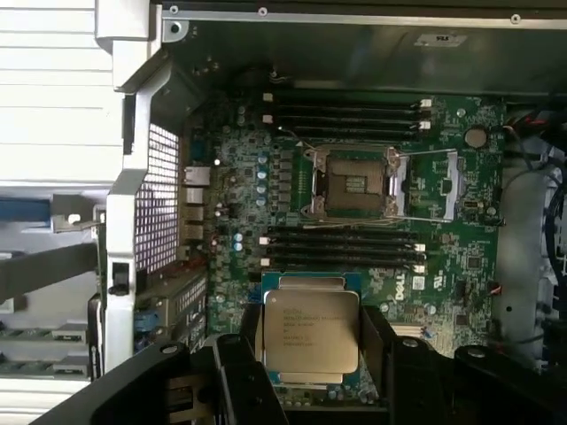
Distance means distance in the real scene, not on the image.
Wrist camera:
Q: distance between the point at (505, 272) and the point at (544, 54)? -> 21.0 cm
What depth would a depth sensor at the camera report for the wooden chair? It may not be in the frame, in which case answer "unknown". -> unknown
